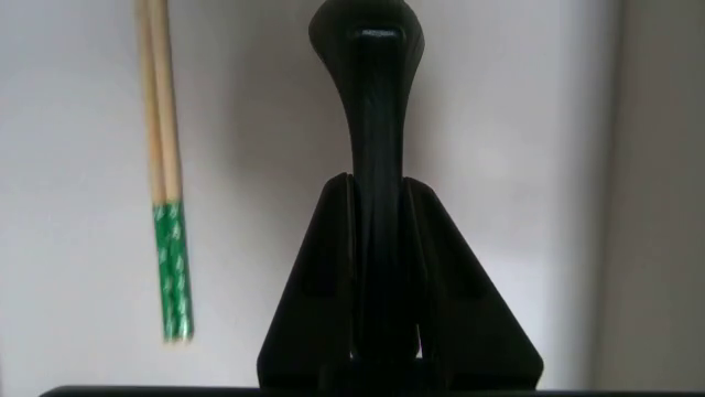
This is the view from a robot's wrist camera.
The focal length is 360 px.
range to the spot at pixel x=303, y=149 ... 7.6in
the spot at pixel x=194, y=217 distance to camera ... 7.7in
depth of the spot at pixel x=76, y=350 ... 7.8in
the spot at pixel x=262, y=264 z-depth ... 7.9in
the spot at pixel x=147, y=23 camera depth ... 6.8in
